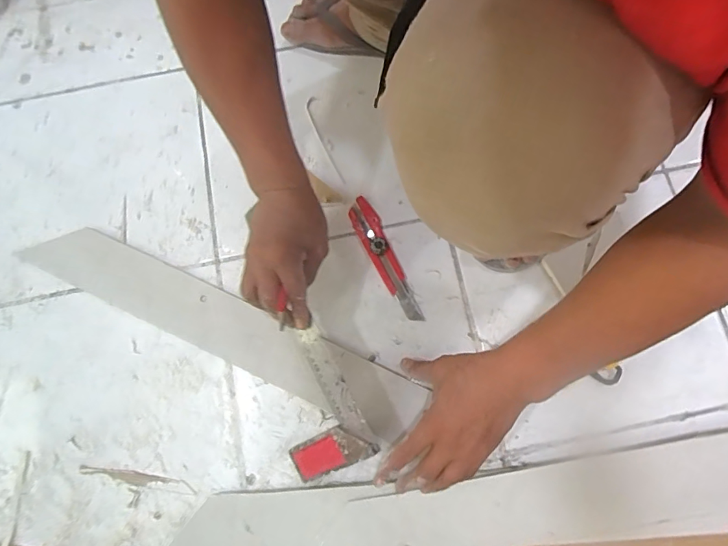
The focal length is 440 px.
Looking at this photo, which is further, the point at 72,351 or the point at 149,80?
the point at 149,80

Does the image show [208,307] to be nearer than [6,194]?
Yes

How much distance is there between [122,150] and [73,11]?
0.827 ft

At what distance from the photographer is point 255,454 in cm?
52.0

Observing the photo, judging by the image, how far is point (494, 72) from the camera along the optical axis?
0.18 metres

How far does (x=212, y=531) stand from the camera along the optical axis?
0.48 meters

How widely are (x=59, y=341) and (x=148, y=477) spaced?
0.20 meters

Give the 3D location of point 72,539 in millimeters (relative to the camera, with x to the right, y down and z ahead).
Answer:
(-319, 294, 513)

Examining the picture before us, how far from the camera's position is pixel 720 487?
1.394 feet

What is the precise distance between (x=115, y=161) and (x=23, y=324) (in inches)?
9.17

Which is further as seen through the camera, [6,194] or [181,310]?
[6,194]

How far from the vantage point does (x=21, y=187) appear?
618mm

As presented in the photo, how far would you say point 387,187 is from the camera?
57.9 cm

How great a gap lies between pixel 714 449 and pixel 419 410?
30.8 centimetres

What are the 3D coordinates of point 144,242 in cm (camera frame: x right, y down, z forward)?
(-28.1, -3.9, 59.1)

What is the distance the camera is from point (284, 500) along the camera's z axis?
483 millimetres

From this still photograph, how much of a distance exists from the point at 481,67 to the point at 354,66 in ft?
1.61

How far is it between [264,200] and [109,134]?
33.9 cm

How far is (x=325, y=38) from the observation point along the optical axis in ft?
2.02

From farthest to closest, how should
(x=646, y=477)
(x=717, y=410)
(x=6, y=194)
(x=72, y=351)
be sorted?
(x=6, y=194), (x=72, y=351), (x=717, y=410), (x=646, y=477)

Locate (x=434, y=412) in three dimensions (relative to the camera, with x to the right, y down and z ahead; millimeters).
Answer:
(68, 132, 417)

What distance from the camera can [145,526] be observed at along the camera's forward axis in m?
0.51

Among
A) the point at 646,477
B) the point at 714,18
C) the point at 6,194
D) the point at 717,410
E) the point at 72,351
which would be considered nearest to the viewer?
the point at 714,18
